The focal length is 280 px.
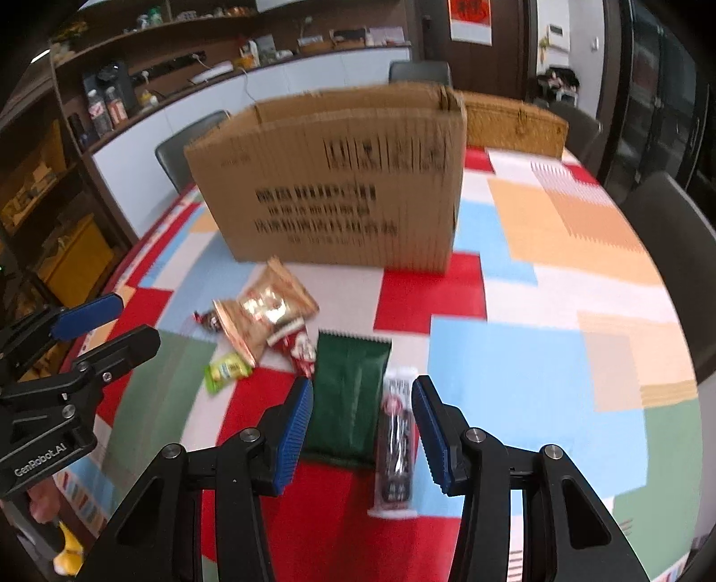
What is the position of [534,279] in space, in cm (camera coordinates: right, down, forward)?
(17.5, -3.0, 24.1)

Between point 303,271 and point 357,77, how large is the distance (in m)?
1.935

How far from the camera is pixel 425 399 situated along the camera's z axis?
0.099 metres

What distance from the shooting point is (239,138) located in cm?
16.5

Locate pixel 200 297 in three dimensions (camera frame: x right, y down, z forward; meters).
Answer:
(-0.184, -0.012, 0.275)

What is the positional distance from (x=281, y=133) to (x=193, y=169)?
0.333 ft

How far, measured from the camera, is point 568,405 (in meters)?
0.163

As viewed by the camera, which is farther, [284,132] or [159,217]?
[159,217]

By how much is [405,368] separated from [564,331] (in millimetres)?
154

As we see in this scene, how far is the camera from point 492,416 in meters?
0.173

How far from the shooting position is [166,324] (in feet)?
0.846

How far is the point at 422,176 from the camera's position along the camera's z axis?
6.76 inches

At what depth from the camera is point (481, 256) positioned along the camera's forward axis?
0.870 ft

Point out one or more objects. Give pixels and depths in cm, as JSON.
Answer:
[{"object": "flat dark-green pouch", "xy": [347, 394], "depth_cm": 17.5}]

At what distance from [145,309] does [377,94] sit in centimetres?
38.2

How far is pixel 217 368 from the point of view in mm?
203

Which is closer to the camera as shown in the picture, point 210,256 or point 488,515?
point 488,515

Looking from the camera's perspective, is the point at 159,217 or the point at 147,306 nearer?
the point at 147,306
